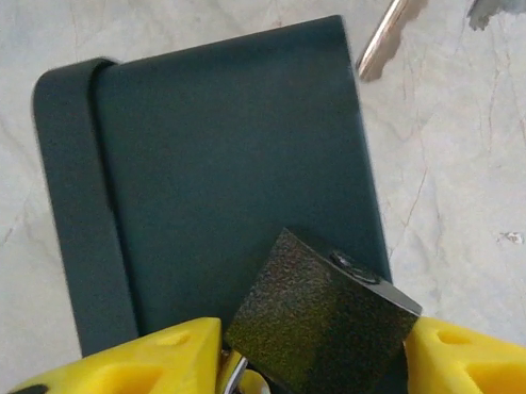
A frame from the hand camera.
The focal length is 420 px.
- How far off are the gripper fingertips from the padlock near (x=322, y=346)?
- 1.2 cm
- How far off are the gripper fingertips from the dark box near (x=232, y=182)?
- 4.0 cm
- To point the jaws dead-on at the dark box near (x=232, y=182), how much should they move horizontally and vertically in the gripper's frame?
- left 1.9 cm and up 3.0 cm
